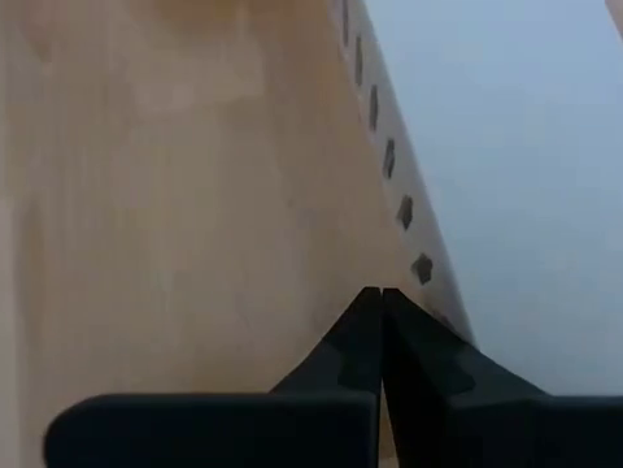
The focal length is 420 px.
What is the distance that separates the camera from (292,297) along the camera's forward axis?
0.14 m

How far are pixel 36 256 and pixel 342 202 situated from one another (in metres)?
0.10

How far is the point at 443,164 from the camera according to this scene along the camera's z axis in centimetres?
8.6

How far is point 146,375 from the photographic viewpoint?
0.14m

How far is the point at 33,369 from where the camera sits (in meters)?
0.14

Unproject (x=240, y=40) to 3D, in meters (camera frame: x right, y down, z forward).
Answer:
(-0.026, -0.071, 0.157)

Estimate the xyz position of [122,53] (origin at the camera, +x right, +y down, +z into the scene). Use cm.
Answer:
(-7.0, -6.7, 16.2)

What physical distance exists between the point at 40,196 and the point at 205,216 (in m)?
0.06

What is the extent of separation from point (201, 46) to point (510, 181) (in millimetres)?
125

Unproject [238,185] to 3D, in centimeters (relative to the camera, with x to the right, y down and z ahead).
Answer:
(-2.5, -1.7, 14.7)

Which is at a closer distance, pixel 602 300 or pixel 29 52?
pixel 602 300

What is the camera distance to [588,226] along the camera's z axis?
0.08m

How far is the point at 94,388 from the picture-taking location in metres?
0.14

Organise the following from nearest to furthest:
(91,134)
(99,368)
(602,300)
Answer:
(602,300)
(99,368)
(91,134)

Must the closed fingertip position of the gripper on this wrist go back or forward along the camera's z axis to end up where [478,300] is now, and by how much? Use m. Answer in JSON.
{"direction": "back", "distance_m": 0.031}

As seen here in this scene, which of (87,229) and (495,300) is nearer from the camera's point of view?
(495,300)

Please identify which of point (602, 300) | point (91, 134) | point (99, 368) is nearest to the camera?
point (602, 300)

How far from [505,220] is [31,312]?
0.482 feet

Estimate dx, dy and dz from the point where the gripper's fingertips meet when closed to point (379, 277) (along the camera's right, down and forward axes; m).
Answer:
(0.004, -0.004, 0.031)

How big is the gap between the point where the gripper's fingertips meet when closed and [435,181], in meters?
0.04

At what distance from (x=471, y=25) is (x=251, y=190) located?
0.08 metres

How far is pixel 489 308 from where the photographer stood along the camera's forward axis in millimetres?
77

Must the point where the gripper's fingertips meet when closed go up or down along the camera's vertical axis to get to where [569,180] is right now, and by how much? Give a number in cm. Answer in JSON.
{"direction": "up", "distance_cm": 3.0}

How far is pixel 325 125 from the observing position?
148 mm

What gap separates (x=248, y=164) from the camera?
148 mm

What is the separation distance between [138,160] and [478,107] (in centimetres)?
11.6
